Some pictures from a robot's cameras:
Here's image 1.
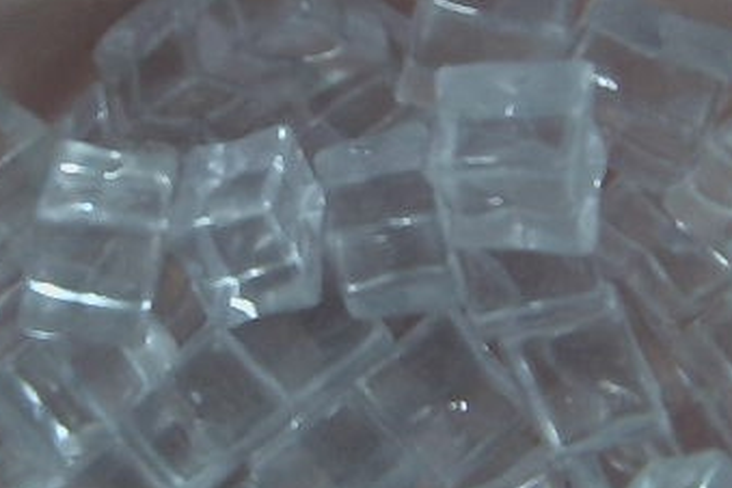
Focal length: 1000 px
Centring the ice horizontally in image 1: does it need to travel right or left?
Left.
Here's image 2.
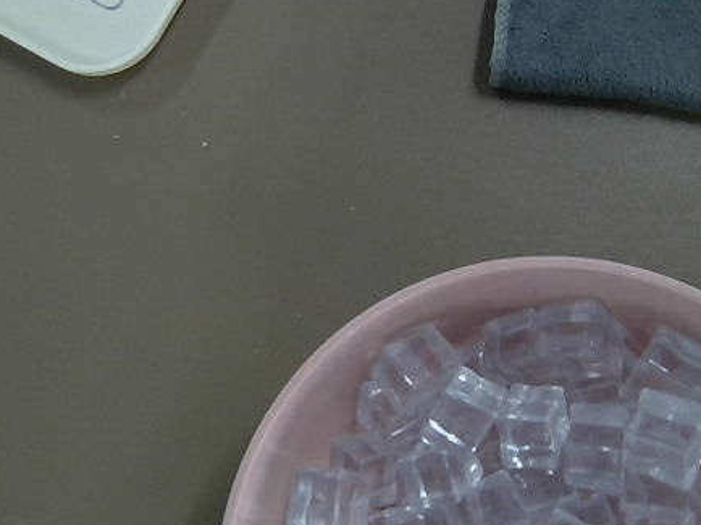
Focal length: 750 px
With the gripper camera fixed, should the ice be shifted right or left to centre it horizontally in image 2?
Left.
